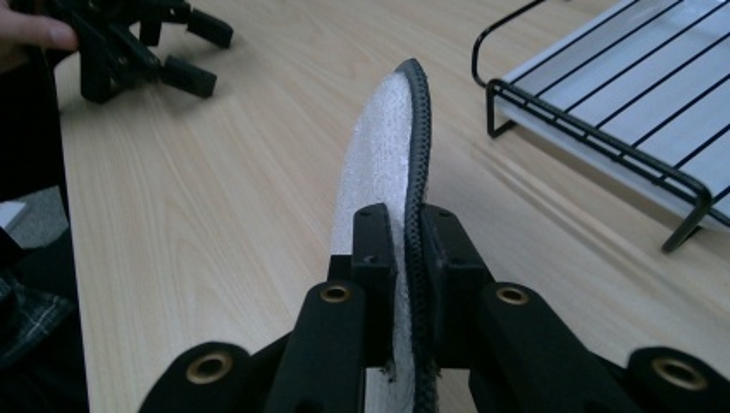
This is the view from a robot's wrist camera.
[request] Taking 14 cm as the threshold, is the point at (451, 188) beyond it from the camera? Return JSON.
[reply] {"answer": true}
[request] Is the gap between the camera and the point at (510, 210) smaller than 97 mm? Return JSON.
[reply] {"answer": false}
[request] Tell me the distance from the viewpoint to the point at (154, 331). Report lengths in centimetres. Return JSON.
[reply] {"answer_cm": 20.2}
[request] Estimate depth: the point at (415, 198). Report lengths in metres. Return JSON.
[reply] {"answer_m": 0.102}
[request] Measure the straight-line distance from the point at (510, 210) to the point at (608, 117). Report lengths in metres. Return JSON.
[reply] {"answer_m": 0.082}
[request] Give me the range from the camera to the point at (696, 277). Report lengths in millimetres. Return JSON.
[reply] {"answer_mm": 156}
